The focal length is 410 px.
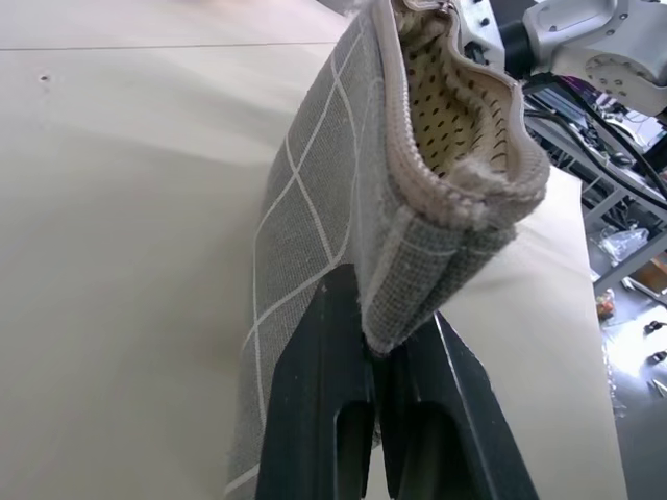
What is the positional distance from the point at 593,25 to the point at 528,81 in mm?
53

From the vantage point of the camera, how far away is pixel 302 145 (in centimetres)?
15.1

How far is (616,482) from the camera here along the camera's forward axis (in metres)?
0.21

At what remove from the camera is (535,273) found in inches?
12.77

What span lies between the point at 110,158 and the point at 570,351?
0.30 m

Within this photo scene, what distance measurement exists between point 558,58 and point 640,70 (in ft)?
0.17

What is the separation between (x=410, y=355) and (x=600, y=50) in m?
0.32

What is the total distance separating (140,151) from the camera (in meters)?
0.23

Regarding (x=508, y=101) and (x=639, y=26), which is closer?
(x=508, y=101)

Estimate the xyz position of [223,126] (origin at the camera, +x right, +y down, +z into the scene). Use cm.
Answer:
(-7.3, -8.4, 27.5)

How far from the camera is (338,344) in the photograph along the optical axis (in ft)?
0.20

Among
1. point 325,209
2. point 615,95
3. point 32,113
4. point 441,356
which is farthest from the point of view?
point 615,95

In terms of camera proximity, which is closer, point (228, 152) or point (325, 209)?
point (325, 209)

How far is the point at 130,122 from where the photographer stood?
24.0 centimetres

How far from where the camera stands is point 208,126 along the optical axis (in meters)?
0.27

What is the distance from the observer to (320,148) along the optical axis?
13.8cm

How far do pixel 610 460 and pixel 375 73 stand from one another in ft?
0.81

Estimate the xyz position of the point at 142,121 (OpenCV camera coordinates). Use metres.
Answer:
(-0.114, -0.078, 0.245)

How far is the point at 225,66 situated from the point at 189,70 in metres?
0.04

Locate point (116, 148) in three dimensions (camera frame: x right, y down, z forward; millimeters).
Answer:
(-117, -55, 220)

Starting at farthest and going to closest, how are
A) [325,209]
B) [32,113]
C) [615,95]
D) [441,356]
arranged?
1. [615,95]
2. [32,113]
3. [325,209]
4. [441,356]

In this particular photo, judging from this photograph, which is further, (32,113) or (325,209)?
(32,113)

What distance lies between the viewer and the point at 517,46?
295mm
